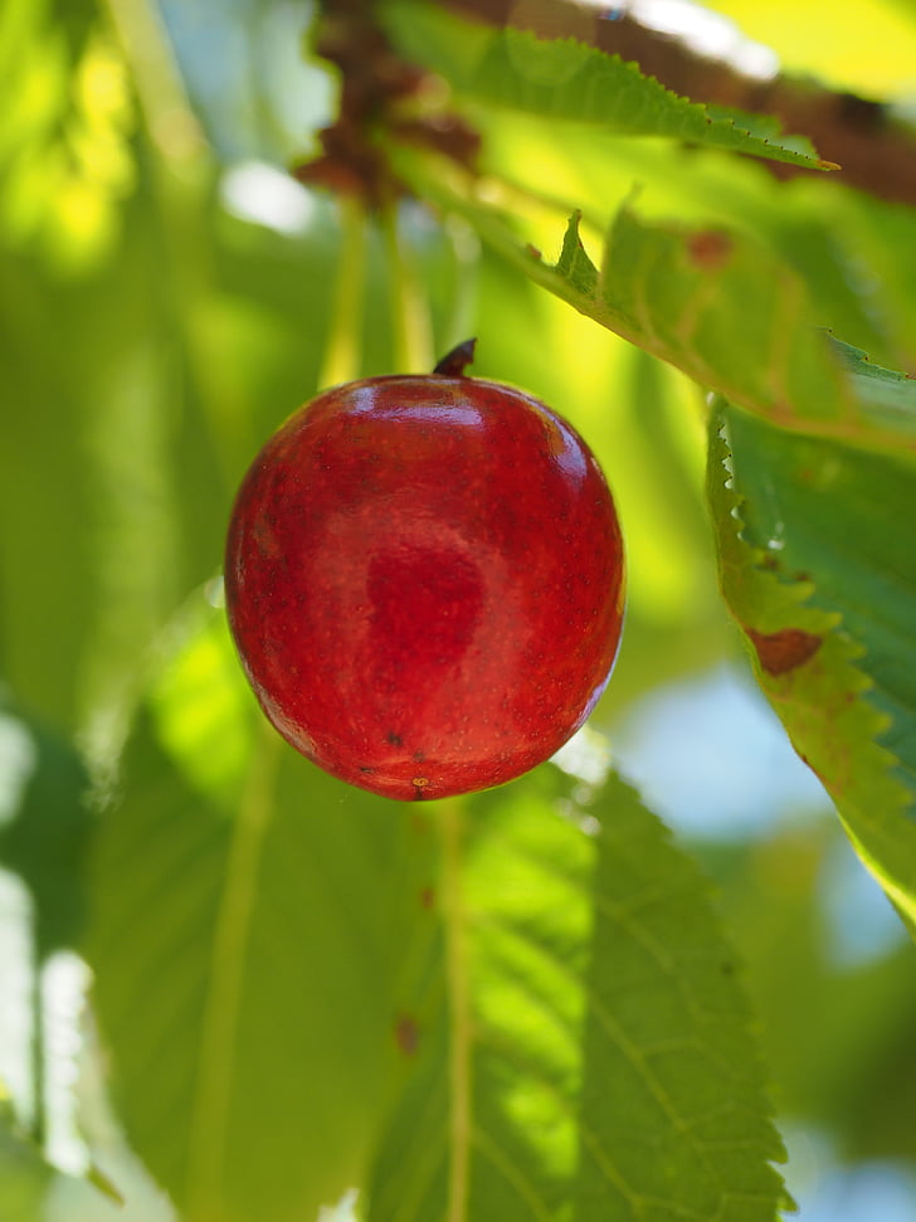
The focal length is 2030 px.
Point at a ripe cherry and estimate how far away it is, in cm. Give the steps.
Location: (425, 580)
Endpoints: (410, 376), (441, 795)
Apparent span = √((441 − 410)² + (795 − 376)²) = 420 px
Real span ≈ 2.1 cm
Depth = focal length × real span ÷ apparent span = 2030 × 2.1 ÷ 420 = 10.2 cm
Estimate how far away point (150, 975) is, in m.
0.15
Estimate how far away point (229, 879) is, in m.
0.15
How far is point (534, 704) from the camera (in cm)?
10.2
